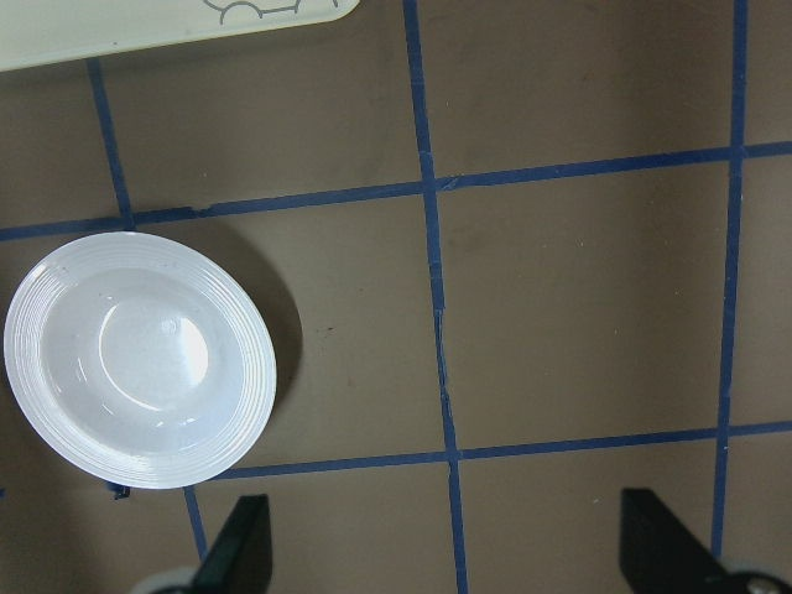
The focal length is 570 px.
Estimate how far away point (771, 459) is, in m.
0.507
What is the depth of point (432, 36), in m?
0.424
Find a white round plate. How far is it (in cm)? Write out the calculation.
Position in the image: (141, 358)
Edge pixels: (41, 262), (238, 459)
Size in the image = √((238 - 41)² + (459 - 262)²) = 279 px
True size ≈ 22.2 cm
Distance from the camera = focal length · true size / size in the image = 570 · 22.2 / 279 = 45.4 cm
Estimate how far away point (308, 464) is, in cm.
52.0
